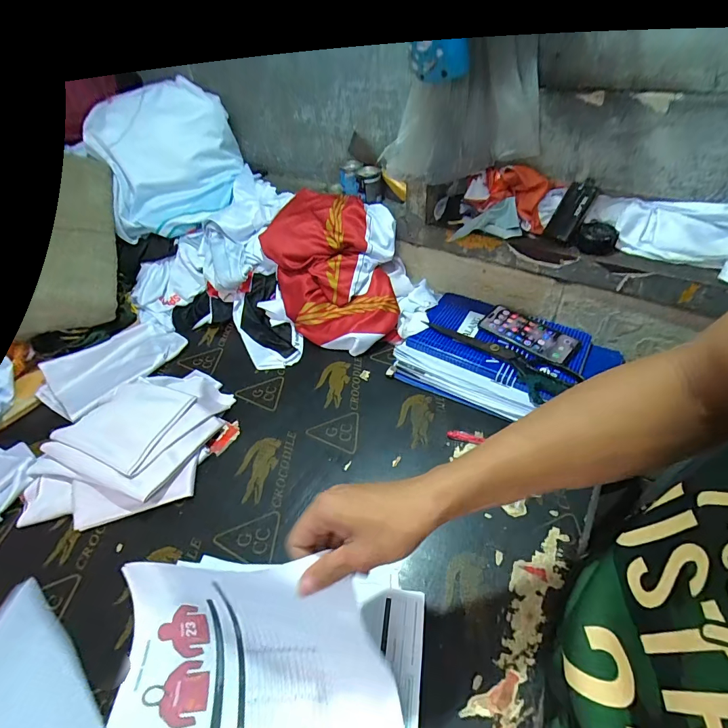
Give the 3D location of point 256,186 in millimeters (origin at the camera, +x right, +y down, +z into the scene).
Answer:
(-241, -399, 854)

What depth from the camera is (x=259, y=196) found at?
2.730 ft

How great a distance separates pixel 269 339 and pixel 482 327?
1.376 ft

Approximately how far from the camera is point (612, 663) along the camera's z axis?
0.27 m

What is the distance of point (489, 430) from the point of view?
0.59m

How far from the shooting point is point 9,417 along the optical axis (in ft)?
2.21

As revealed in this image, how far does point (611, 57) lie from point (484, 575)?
73.2 cm

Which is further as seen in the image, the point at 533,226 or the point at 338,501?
the point at 533,226

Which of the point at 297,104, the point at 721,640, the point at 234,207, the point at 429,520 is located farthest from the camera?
the point at 234,207

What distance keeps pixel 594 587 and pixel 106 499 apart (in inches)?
23.48

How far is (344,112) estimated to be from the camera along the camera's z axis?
2.295ft

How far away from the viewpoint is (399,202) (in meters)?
0.78

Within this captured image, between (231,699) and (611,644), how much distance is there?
0.35 m

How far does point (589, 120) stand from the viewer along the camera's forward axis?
55.0 cm

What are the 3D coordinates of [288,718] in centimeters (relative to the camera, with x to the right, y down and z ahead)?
(-7.2, 33.9, 36.4)

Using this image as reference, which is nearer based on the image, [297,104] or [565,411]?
[565,411]

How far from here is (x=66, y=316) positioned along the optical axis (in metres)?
0.70

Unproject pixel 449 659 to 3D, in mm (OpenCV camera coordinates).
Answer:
(91, 312, 402)

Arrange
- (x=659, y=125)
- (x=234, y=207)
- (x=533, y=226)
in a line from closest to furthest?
(x=659, y=125) → (x=533, y=226) → (x=234, y=207)

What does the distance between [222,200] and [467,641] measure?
35.30 inches

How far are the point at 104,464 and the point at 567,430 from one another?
591mm

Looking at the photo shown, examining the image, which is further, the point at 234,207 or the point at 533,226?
the point at 234,207

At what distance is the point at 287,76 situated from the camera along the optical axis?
0.70m
